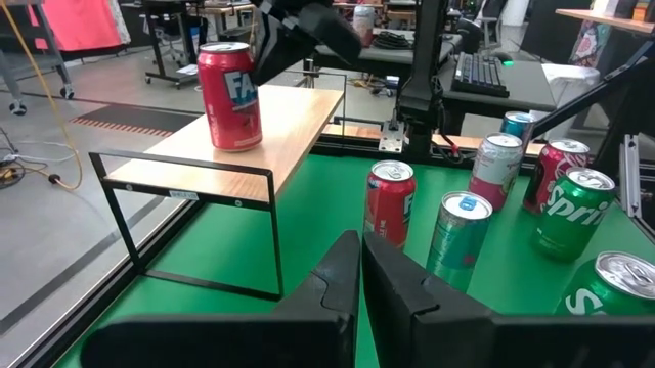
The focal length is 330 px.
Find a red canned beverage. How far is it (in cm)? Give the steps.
Pixel: (229, 94)
Edges: (203, 101), (257, 91)
Span in the image = √((257 − 203)² + (101 − 91)²) = 55 px
Actual span ≈ 6.3 cm
Distance from the camera = focal length × actual span ÷ span in the image = 330 × 6.3 ÷ 55 = 37.8 cm
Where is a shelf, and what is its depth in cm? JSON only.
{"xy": [292, 123], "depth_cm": 50.4}
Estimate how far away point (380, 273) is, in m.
0.080
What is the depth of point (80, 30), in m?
4.513
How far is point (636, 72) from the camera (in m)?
0.557
